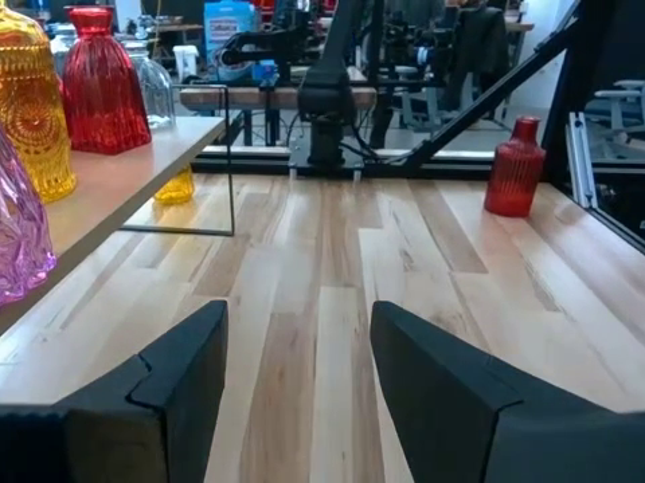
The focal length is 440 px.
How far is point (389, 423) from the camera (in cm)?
29.0
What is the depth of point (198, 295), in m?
0.433
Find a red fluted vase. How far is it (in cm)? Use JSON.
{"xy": [519, 161], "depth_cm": 55.7}
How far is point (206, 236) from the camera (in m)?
0.553
